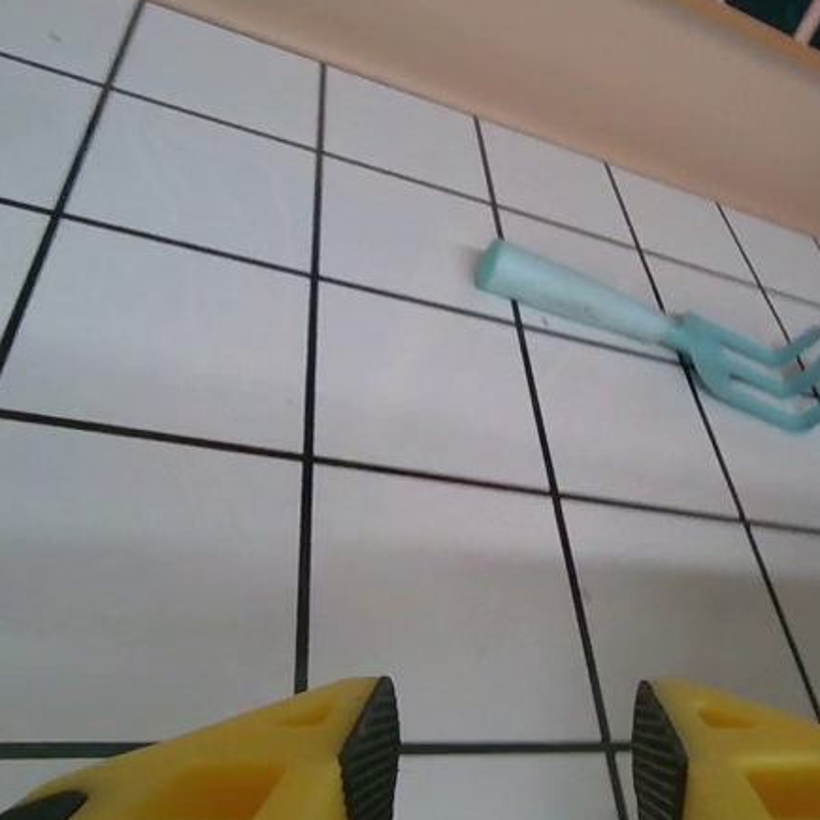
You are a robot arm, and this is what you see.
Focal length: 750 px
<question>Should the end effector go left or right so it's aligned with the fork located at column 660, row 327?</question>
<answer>right</answer>
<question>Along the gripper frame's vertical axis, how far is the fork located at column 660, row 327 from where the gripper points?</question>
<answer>1.8 inches down.</answer>
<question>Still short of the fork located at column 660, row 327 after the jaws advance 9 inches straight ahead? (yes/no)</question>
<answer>Yes.</answer>
